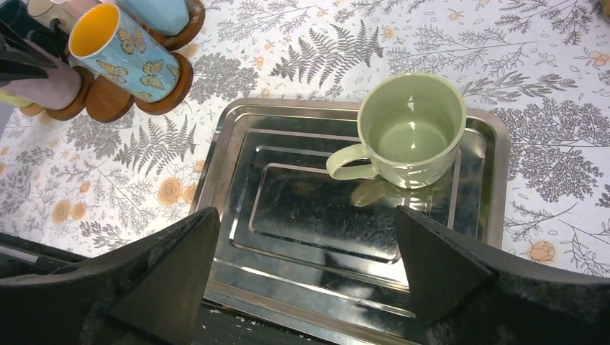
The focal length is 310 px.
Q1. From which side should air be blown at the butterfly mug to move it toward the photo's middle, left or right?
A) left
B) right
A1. A

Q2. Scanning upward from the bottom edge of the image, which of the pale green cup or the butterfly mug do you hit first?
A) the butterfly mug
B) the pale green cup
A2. B

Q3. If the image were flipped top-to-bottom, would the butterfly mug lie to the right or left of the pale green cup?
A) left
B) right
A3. A

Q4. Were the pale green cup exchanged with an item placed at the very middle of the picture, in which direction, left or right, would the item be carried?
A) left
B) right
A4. B

